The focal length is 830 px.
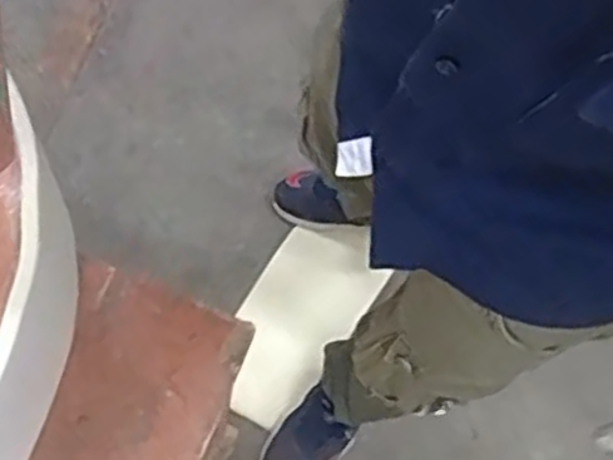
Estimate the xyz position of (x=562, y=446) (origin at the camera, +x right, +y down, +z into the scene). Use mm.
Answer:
(407, 353, 1371)

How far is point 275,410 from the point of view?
4.334 ft

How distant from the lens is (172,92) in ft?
4.949

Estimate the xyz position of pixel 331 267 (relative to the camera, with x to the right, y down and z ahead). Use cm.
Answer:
(3.9, 6.6, 142.1)

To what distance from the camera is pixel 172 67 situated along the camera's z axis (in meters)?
1.534

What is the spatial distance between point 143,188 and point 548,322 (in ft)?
3.227

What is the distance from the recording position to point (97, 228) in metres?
1.400

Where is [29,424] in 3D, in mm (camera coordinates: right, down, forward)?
(-196, 137, 557)

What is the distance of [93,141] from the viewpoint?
4.748ft

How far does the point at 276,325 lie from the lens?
137.8cm

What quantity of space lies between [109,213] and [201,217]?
6.28 inches

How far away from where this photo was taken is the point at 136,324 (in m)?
0.603

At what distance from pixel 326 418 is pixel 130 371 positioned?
0.701 meters

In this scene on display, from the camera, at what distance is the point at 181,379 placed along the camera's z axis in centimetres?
59.0

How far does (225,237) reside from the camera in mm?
1444
